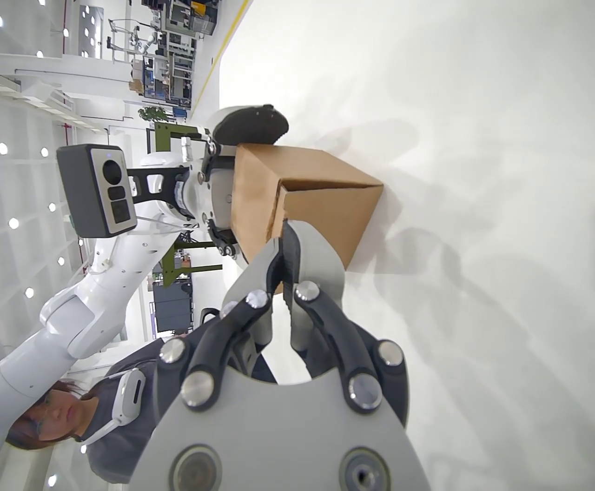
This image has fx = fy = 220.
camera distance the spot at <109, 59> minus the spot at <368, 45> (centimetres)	422.2
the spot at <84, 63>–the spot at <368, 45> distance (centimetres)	680.5
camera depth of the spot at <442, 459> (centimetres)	12.5
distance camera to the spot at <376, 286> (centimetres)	16.7
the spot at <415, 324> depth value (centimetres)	13.9
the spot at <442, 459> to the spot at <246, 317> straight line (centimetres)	16.7
